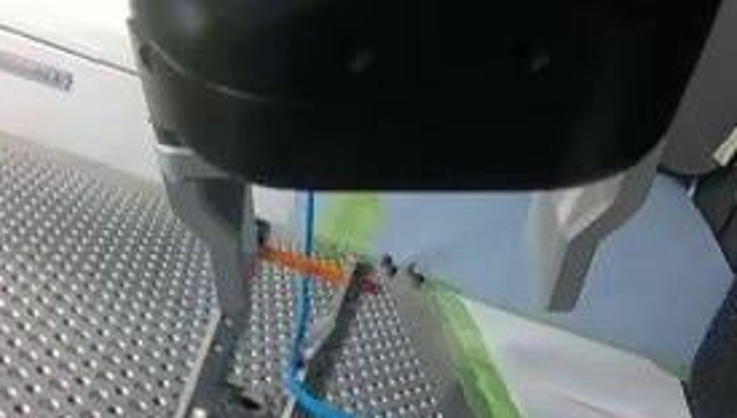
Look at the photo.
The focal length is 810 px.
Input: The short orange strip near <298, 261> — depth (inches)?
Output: 7.3 in
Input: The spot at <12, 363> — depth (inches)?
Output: 15.8 in
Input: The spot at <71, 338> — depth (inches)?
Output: 17.6 in
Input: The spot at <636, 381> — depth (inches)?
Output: 32.7 in
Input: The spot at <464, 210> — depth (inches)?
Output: 41.4 in
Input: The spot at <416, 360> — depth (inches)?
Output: 24.3 in
